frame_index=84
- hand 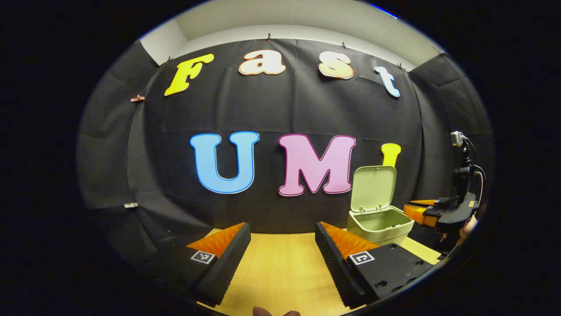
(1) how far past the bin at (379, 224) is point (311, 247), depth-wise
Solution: 13 centimeters.
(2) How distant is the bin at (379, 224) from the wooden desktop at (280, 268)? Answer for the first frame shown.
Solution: 46 centimeters.
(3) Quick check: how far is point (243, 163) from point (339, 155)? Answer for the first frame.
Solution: 42 centimeters.
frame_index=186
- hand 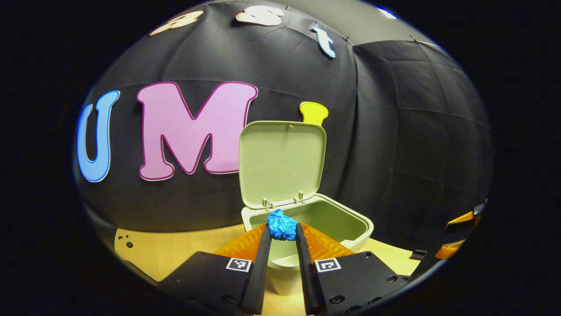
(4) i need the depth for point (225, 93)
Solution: 31 centimeters.
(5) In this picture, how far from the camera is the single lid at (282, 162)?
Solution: 27 centimeters.
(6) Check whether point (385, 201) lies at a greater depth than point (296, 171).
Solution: Yes.
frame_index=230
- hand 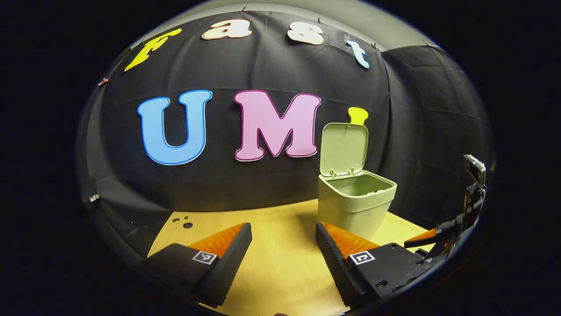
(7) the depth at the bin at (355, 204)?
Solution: 27 centimeters.
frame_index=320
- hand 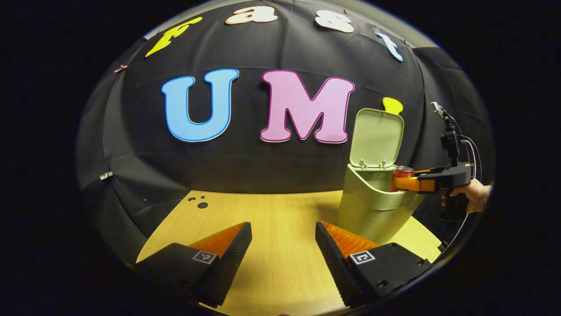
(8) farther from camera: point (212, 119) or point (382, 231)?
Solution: Point (212, 119).
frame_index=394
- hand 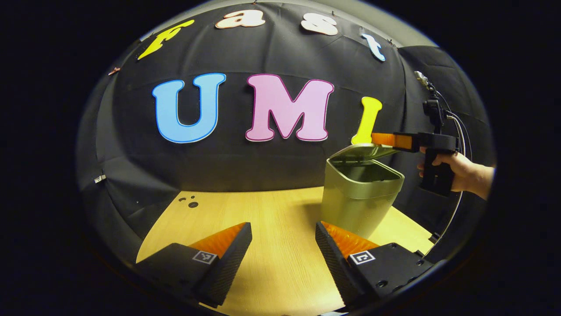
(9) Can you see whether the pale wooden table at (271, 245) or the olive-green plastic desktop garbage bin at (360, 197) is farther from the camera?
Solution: The pale wooden table.
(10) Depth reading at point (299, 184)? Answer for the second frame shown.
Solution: 30 centimeters.
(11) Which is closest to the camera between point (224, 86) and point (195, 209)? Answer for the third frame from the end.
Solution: Point (224, 86).
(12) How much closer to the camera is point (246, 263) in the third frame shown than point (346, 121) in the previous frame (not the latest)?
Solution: 14 centimeters.
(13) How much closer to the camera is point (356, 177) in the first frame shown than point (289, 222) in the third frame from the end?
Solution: 13 centimeters.
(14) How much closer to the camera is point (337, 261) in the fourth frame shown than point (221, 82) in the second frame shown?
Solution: 22 centimeters.
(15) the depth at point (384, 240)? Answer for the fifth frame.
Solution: 33 centimeters.
